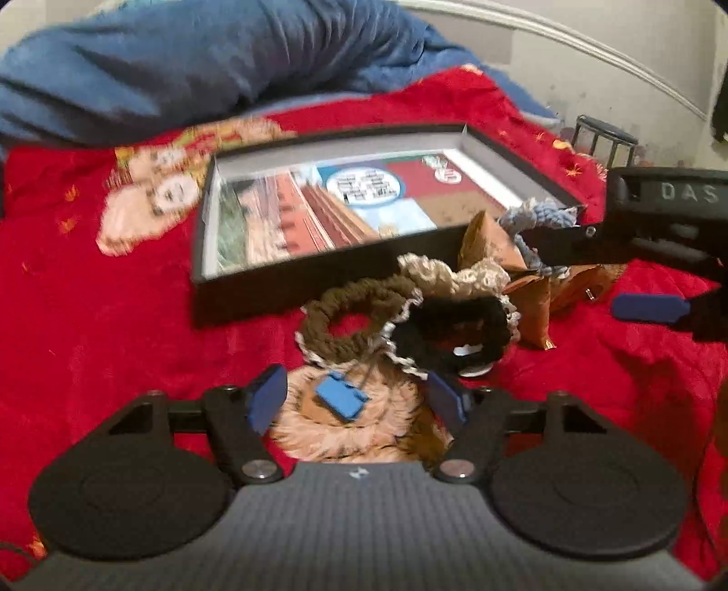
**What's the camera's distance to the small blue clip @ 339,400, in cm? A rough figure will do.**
Roughly 16 cm.

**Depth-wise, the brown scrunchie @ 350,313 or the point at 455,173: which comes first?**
the brown scrunchie @ 350,313

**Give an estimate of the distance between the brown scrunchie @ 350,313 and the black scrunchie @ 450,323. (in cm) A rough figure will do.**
Approximately 6 cm.

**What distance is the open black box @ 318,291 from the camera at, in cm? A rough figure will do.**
That's 22 cm.

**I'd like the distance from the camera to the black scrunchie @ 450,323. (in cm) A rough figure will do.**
Looks like 18 cm.

